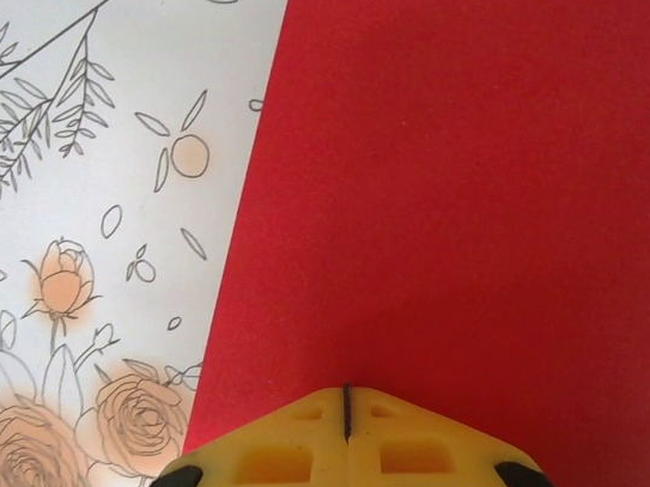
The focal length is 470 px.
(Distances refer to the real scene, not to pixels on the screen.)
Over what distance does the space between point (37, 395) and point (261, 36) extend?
105 mm

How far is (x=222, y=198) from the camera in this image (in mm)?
98

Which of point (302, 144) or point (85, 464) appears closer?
point (302, 144)

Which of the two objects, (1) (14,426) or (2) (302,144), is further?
(1) (14,426)

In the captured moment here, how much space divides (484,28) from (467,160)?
0.022m

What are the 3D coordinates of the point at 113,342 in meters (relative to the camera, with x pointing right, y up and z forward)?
(-0.050, -0.024, 0.113)

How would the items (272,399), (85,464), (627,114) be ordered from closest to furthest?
(627,114), (272,399), (85,464)

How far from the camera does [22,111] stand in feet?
0.365

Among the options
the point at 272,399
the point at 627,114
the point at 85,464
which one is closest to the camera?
the point at 627,114

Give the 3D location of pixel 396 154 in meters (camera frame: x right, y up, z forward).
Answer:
(0.013, 0.016, 0.084)

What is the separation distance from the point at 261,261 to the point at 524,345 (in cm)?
5.3

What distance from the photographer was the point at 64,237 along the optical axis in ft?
0.370

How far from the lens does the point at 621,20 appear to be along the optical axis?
71 millimetres

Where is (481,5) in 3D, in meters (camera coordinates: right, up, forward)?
(0.026, 0.040, 0.076)

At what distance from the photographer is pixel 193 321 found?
0.105 metres

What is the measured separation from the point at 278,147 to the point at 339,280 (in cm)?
2.9

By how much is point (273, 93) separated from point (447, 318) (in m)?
0.054

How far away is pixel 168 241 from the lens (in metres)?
0.104

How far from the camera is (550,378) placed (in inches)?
3.26

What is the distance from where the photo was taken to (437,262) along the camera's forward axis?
0.085 metres

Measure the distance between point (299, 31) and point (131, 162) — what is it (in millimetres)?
47

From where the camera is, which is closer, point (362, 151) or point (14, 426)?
point (362, 151)

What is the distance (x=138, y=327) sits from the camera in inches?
4.31
